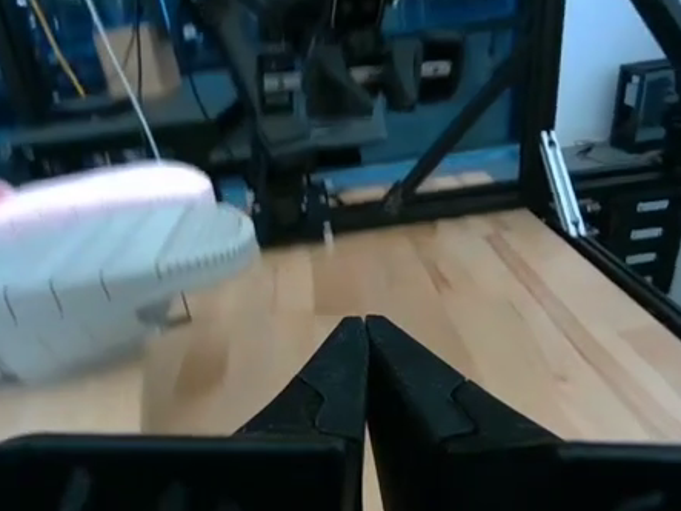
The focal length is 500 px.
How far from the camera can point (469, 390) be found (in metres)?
0.072

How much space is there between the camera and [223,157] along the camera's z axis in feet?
3.143

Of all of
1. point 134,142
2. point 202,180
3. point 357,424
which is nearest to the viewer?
point 357,424

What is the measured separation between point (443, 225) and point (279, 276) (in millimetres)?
254

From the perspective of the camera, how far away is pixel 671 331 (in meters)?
0.476

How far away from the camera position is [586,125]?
288.3cm

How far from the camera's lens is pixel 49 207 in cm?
33.7

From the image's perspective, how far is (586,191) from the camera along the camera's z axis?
29.27 inches

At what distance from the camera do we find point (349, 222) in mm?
732

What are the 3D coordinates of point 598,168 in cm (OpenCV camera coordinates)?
(39.9, -13.5, 78.4)

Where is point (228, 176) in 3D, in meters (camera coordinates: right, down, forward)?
(-0.226, -0.159, 0.988)

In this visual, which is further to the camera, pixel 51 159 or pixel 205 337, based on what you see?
pixel 51 159

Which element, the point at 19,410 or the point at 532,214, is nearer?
the point at 19,410

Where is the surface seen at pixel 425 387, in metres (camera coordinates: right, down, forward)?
(0.012, 0.019, 0.072)

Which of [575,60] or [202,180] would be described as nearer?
[202,180]

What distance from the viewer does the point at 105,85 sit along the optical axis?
1095mm

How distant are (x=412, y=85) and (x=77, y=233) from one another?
292mm

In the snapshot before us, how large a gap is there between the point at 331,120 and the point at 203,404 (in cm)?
28.0

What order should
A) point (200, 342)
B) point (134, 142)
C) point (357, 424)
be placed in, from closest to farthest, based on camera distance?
point (357, 424) < point (200, 342) < point (134, 142)

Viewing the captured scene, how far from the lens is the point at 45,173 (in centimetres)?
100.1

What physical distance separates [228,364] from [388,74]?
315 millimetres

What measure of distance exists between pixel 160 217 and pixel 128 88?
2.904 ft

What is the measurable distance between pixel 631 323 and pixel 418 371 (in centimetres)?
49.4
